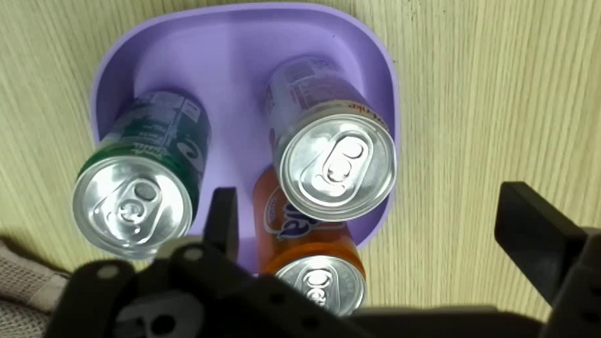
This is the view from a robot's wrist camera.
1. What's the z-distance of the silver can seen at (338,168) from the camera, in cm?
21.8 cm
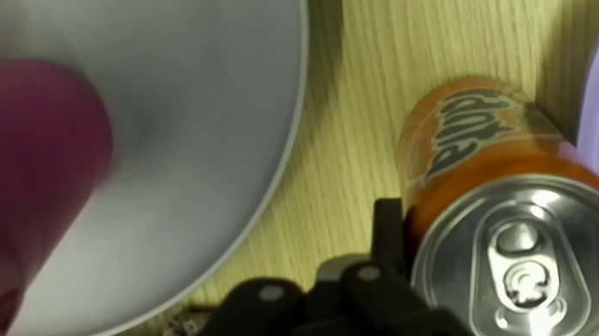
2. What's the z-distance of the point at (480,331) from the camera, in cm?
13.9 cm
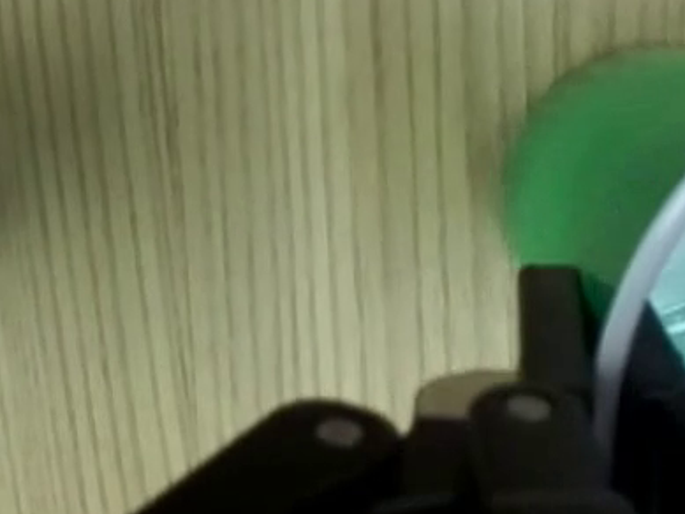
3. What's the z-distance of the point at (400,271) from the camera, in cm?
26.6 cm
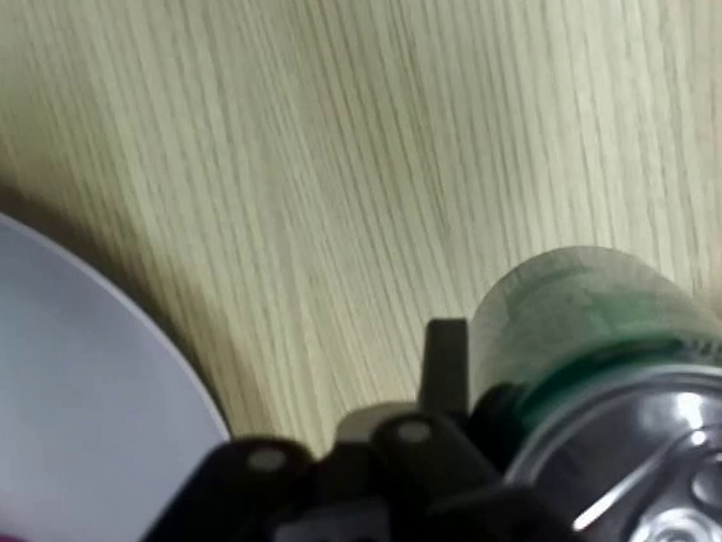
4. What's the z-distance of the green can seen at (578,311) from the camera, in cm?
16.3 cm
